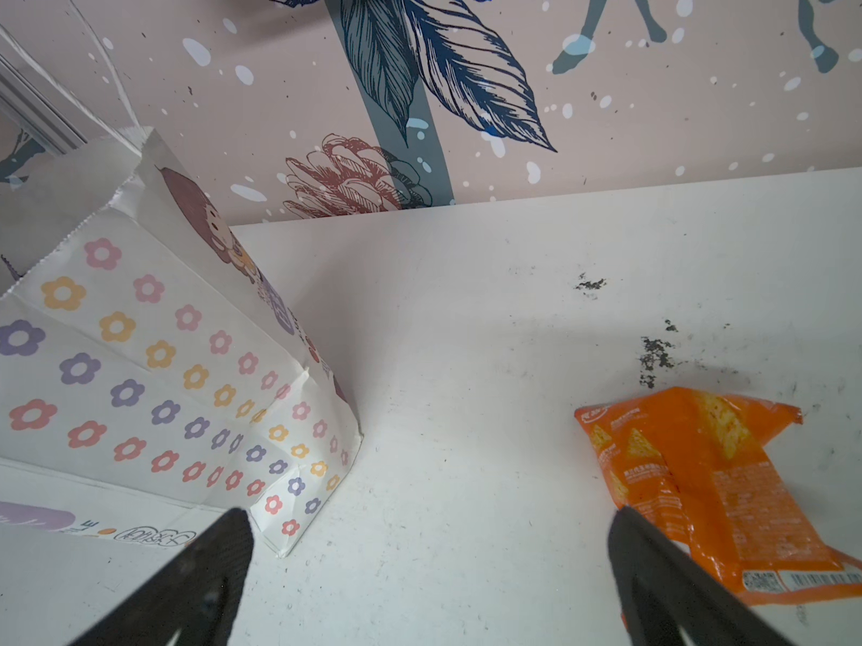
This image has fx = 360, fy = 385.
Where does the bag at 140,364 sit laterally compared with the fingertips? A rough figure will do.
left 14 cm
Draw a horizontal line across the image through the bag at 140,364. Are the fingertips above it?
no
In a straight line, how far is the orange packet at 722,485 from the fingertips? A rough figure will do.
20 cm
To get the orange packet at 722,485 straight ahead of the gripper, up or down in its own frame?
down
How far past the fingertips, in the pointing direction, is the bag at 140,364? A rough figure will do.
9 cm
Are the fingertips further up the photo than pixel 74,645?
yes
